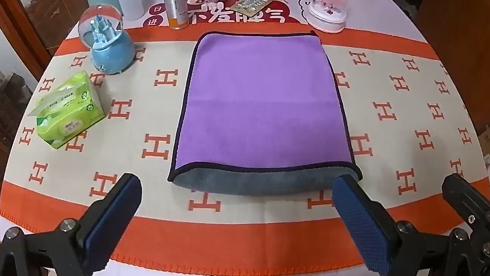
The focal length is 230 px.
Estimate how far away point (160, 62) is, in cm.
47.4
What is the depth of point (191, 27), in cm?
54.2
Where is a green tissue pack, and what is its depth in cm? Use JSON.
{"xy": [68, 110], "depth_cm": 33.6}
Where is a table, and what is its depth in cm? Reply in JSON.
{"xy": [406, 119], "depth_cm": 38.8}
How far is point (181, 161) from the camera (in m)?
0.348
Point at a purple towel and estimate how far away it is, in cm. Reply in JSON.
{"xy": [262, 104], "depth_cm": 40.7}
